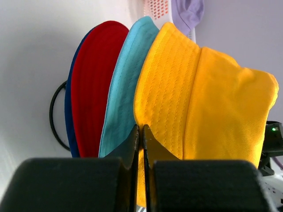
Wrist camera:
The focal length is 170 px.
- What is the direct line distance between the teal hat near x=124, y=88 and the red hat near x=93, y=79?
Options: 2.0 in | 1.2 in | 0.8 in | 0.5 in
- 2.0 in
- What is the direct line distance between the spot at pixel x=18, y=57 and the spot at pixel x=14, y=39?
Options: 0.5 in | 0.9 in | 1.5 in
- 0.9 in
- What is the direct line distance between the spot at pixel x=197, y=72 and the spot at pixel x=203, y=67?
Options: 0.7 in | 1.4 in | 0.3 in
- 0.3 in
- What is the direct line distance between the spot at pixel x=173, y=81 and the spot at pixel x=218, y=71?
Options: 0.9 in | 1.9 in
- 1.9 in
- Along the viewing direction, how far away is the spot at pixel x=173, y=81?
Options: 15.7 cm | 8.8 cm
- 15.7 cm
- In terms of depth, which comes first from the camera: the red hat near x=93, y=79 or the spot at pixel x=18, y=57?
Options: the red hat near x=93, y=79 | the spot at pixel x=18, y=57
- the red hat near x=93, y=79
